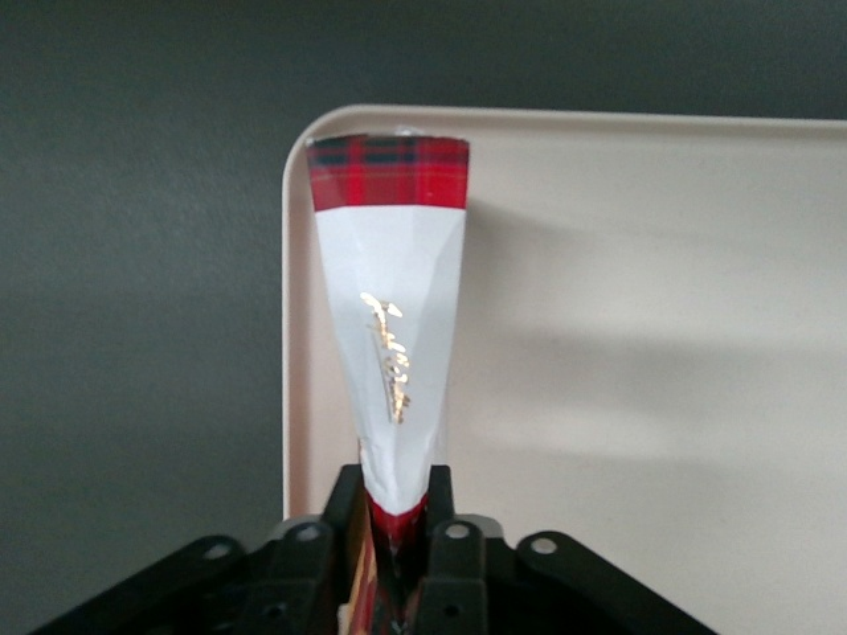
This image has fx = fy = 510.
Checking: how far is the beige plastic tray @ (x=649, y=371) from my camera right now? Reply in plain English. By my estimate, the beige plastic tray @ (x=649, y=371) is 234 mm from the camera.
